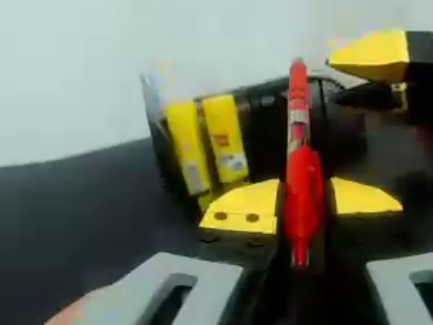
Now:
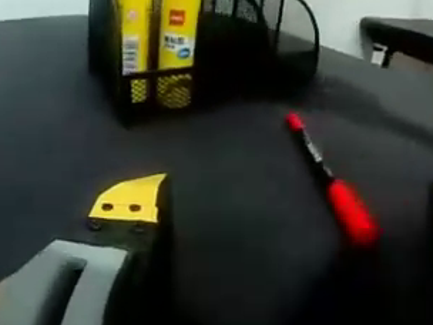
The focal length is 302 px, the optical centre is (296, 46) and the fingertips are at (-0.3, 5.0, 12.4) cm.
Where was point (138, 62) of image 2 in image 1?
[202, 180]
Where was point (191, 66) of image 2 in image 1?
[247, 174]
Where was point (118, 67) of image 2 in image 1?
[186, 189]
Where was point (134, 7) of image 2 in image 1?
[186, 140]
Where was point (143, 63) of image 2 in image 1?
[206, 180]
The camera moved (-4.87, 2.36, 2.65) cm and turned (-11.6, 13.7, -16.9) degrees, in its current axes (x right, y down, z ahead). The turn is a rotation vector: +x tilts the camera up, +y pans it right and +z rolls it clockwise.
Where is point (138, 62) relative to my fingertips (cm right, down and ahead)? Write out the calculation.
In image 1: (202, 180)
Lens distortion: significant, but it mostly cancels in the depth
Corrected for the turn = (202, 180) rotated by (11.6, -13.7, 16.9) degrees = (94, 79)
Parallax in x = 94 - 138 = -44 px
Pixels from centre = 94 - 296 = -202 px
Depth = (focal length * move right - pixels from centre * move ahead) / parallax = (302 * (-4.87) - (-202) * 2.65) / (-44) = (-1470.74 - (-535.3)) / (-44) = -935.44 / (-44) = 21.3 cm
Right of the camera: about -12.3 cm
Down from the camera: about 1.2 cm
From the fingertips = (right, down, depth) - fingertips = (-12.3, 1.2, 21.3) - (-0.3, 5.0, 12.4) = (-12.0, -3.8, 8.9) cm
Would the fingertips close on that exact spot? no
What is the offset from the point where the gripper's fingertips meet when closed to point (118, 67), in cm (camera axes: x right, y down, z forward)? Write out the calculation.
In image 1: (186, 189)
Lens distortion: significant, but it mostly cancels in the depth
Corrected for the turn = (186, 189) rotated by (11.6, -13.7, 16.9) degrees = (73, 84)
Parallax in x = 73 - 118 = -45 px
Pixels from centre = 73 - 296 = -223 px
Depth = (focal length * move right - pixels from centre * move ahead) / parallax = (302 * (-4.87) - (-223) * 2.65) / (-45) = (-1470.74 - (-590.95)) / (-45) = -879.79 / (-45) = 19.6 cm
Right of the camera: about -13.2 cm
Down from the camera: about 1.5 cm
From the fingertips = (right, down, depth) - fingertips = (-13.2, 1.5, 19.6) - (-0.3, 5.0, 12.4) = (-12.9, -3.5, 7.2) cm
Would the fingertips close on that exact spot? no
